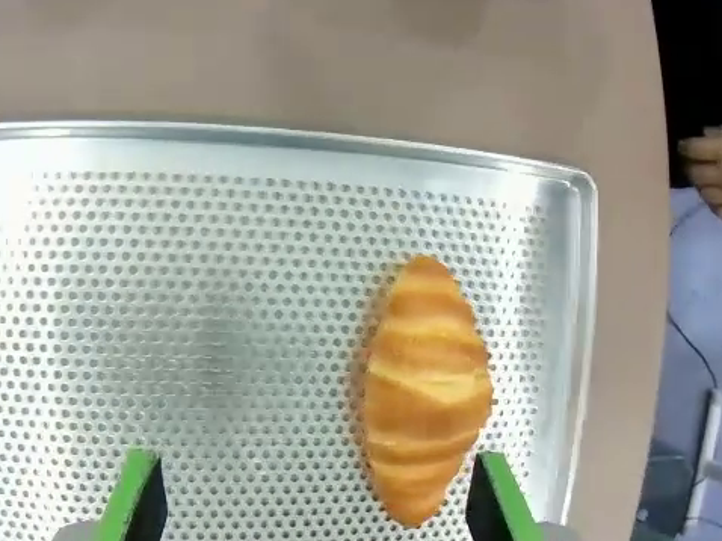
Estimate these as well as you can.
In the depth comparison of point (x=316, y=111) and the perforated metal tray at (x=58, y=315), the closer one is the perforated metal tray at (x=58, y=315).
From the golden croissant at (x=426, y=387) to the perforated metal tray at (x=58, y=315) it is 19 centimetres.
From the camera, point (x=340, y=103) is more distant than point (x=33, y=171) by 5 centimetres.
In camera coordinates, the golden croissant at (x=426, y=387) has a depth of 25 centimetres.
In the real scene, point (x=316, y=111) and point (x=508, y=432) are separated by 22 centimetres, point to point.
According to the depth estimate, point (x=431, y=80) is 31 centimetres from the camera.
